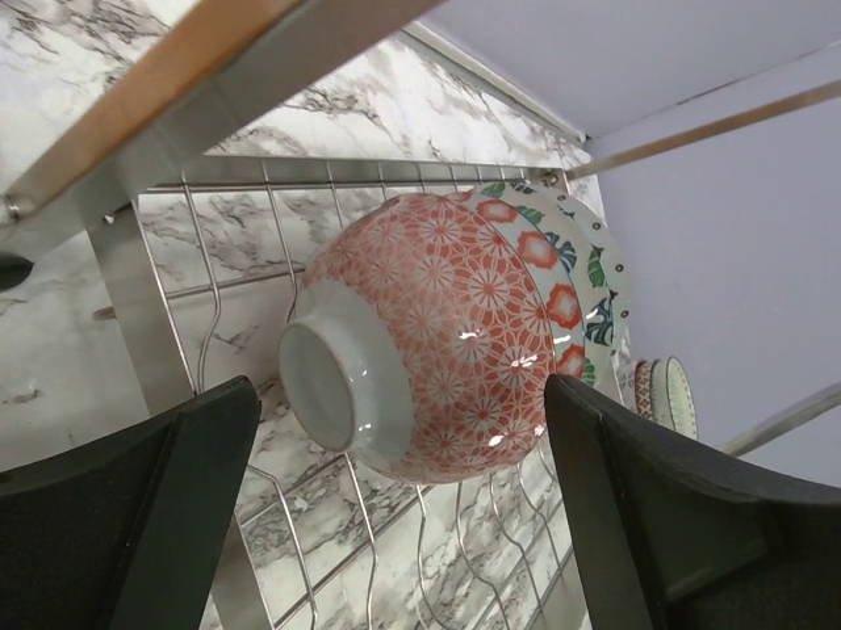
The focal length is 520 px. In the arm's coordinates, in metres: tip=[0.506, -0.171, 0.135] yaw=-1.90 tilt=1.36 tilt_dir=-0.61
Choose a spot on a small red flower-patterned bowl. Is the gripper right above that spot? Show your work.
Small red flower-patterned bowl: pixel (425, 340)
Going straight down, the gripper lands at: (363, 392)
Error right in the picture ≈ 0.006 m
Error up in the picture ≈ 0.014 m
Picture right, in the arm's axes = (cos(yaw), sin(yaw)) = (cos(-1.90), sin(-1.90)) = (-0.323, -0.946)
Picture up, in the arm's axes = (-sin(yaw), cos(yaw)) = (0.946, -0.323)
Move = error right × picture right + error up × picture up = 0.006 × (-0.323, -0.946) + 0.014 × (0.946, -0.323) = (0.011, -0.010) m
Target = tip + move = (0.506, -0.171) + (0.011, -0.010) = (0.517, -0.181) m
Distance to move = √(0.011² + (-0.010)²) = 0.015 m
Lined up (within 0.02 m)? 0.015 < 0.02, so yes
